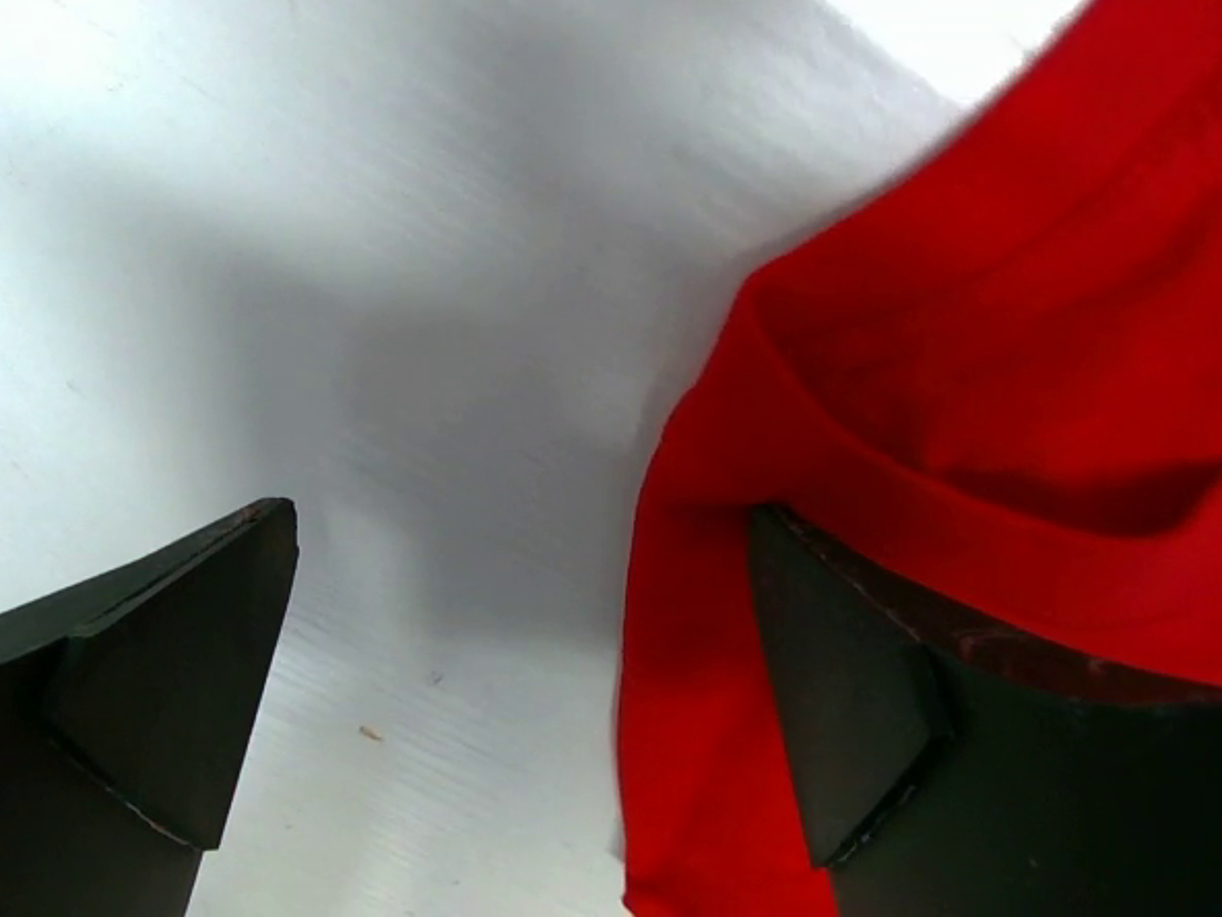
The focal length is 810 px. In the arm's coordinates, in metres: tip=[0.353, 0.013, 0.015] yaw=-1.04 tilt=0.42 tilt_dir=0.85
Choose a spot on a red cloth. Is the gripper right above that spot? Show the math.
Red cloth: at (971, 378)
Where the gripper would land: (524, 497)
Offset right in the image ≈ 0.073 m
Offset up in the image ≈ 0.031 m
Image right, in the arm's axes = (cos(yaw), sin(yaw)) = (cos(-1.04), sin(-1.04)) = (0.506, -0.862)
Image up, in the arm's axes = (-sin(yaw), cos(yaw)) = (0.862, 0.506)
Move = offset right * image right + offset up * image up = 0.073 * (0.506, -0.862) + 0.031 * (0.862, 0.506) = (0.064, -0.047) m
Target = tip + move = (0.353, 0.013) + (0.064, -0.047) = (0.417, -0.034) m
Length of the move = sqrt(0.064^2 + (-0.047)^2) = 0.079 m
Lined up (within 0.02 m)? 0.079 >= 0.02, so no
